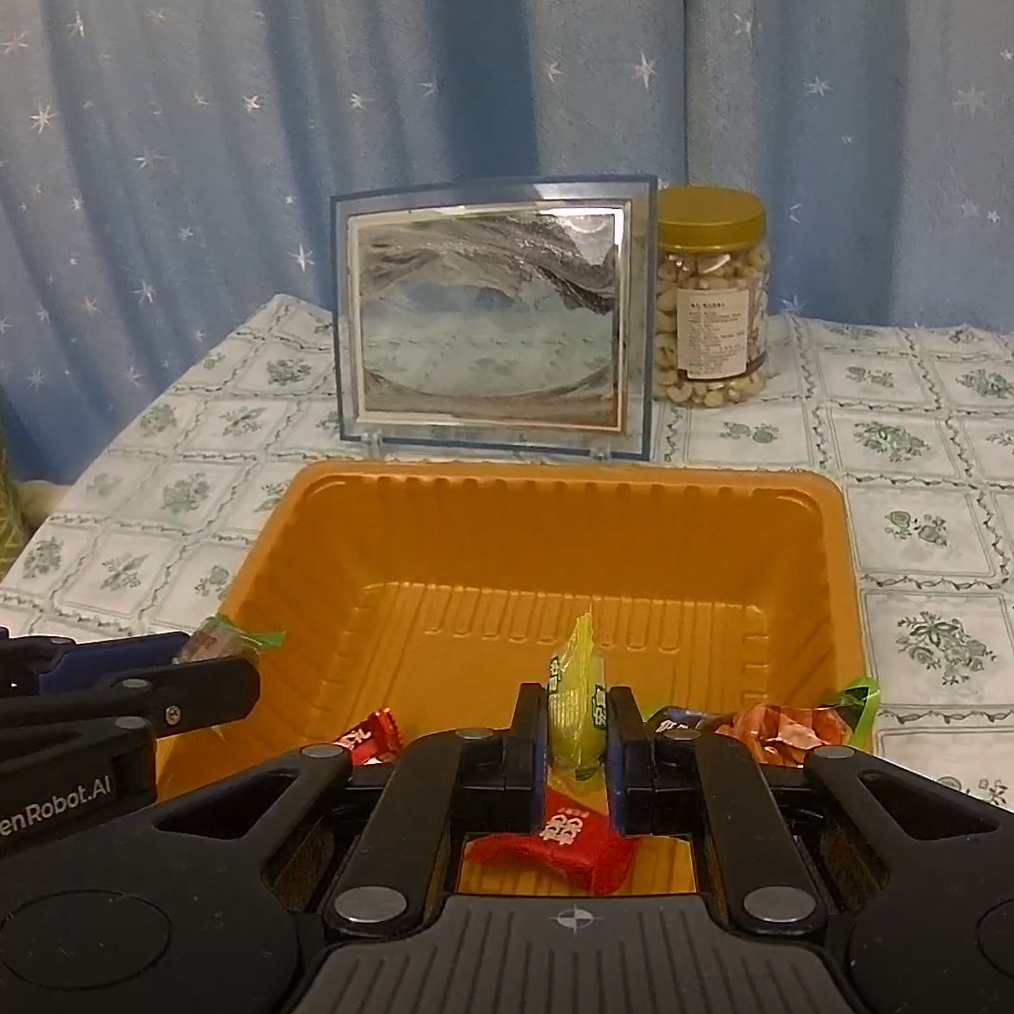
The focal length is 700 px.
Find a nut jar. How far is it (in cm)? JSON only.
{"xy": [713, 229], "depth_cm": 40.4}
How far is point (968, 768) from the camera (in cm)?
26.3
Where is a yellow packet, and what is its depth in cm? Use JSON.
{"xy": [577, 672], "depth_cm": 12.7}
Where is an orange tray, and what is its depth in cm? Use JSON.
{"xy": [423, 591], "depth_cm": 36.8}
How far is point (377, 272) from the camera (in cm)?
42.3
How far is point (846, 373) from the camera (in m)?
0.500
